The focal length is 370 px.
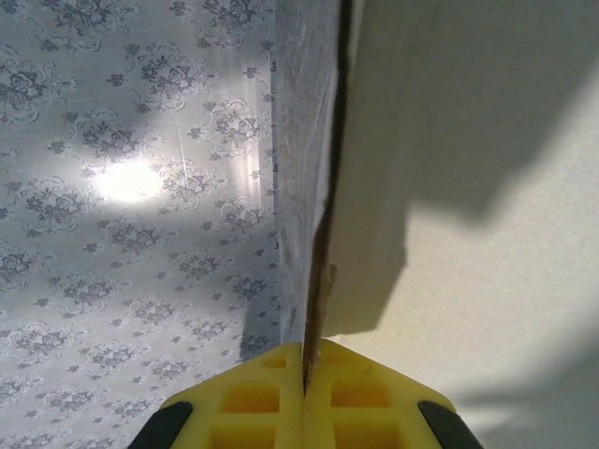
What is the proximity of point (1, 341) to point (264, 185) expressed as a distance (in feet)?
1.158

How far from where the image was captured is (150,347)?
0.506 metres

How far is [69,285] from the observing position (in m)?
0.416

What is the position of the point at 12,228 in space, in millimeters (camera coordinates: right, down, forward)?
(-290, 4, 364)

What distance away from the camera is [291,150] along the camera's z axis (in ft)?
1.170

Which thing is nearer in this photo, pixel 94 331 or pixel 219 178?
pixel 219 178

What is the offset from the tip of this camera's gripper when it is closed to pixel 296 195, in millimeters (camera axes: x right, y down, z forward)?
(-6, -66, 277)

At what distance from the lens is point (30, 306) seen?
40.9 centimetres

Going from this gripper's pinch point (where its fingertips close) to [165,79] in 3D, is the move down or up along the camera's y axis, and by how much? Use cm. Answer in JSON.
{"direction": "up", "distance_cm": 17.7}

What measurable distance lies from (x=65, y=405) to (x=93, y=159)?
36.0 centimetres

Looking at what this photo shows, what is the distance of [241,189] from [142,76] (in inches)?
6.28

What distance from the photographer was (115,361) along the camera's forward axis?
49.4cm

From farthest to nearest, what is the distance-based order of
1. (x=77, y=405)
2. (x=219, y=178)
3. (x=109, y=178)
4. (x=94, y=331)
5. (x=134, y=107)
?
(x=77, y=405) → (x=94, y=331) → (x=219, y=178) → (x=109, y=178) → (x=134, y=107)

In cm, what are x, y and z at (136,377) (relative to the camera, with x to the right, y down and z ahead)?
(-23.7, 22.0, 52.2)

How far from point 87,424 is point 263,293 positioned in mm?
320

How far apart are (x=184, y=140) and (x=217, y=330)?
29.0 centimetres

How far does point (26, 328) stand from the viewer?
0.421 m

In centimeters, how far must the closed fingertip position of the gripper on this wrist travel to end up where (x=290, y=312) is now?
38.6

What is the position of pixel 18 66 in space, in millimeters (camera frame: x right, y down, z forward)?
(-238, -134, 306)

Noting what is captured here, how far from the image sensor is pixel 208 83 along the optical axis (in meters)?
0.371

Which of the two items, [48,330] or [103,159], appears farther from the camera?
[48,330]

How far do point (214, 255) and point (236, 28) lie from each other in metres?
0.266

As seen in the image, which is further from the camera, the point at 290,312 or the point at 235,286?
the point at 235,286

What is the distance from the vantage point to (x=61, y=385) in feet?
1.569

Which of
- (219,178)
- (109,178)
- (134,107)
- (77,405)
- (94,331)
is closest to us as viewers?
(134,107)

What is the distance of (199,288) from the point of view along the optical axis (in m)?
0.490
